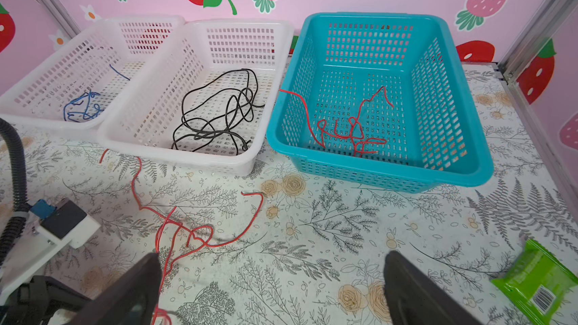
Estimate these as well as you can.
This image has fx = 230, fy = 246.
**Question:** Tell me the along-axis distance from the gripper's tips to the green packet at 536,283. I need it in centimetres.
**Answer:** 10.2 centimetres

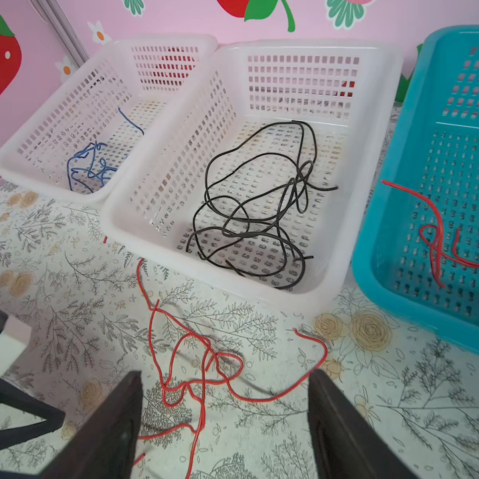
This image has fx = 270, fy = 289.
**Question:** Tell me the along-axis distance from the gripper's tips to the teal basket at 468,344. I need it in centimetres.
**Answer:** 6.2 centimetres

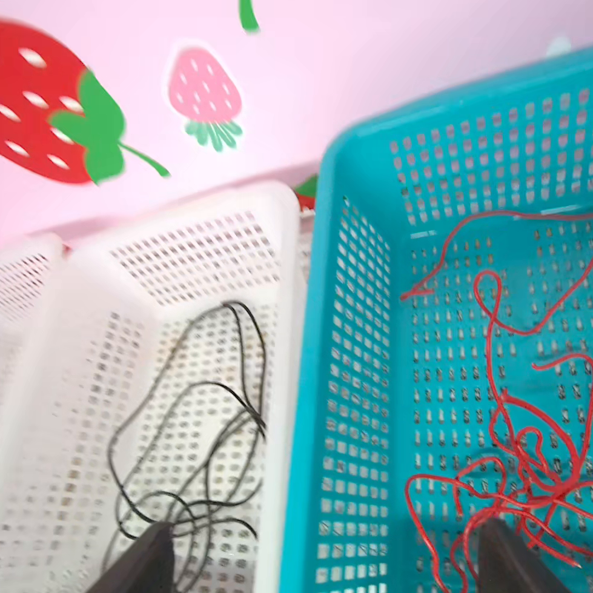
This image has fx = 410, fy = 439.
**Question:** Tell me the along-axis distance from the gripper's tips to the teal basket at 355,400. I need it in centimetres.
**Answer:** 16.0 centimetres

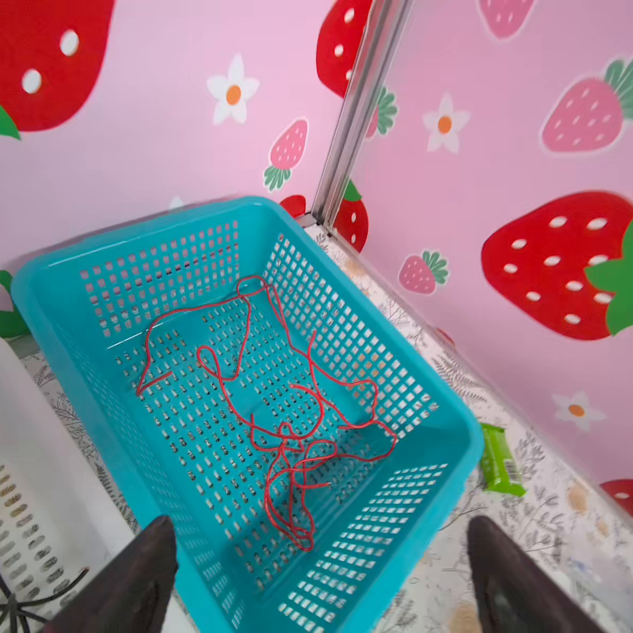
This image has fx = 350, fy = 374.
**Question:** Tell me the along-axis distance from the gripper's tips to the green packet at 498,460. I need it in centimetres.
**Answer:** 24.4 centimetres

